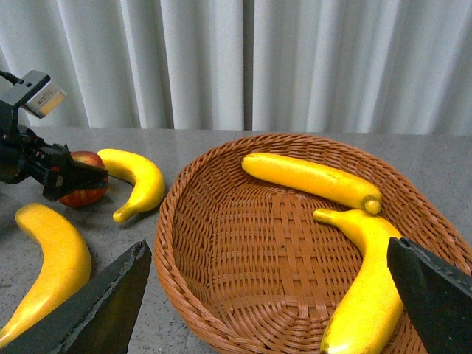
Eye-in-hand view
How far is the red apple displaced sideways from the gripper fingers (metres)? Format: JSON Use signs: + is right. Answer: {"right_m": -0.203}
Which direction along each gripper axis, and how far, to get the fingertips on the long banana at (x=363, y=322) (metres)? Format: JSON Use signs: + is right and up and forward. Answer: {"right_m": 0.073, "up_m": -0.103, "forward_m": 0.041}
How far is it from the fingertips to the apple basket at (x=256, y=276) (metres)? Format: JSON Answer: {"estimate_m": 0.185}
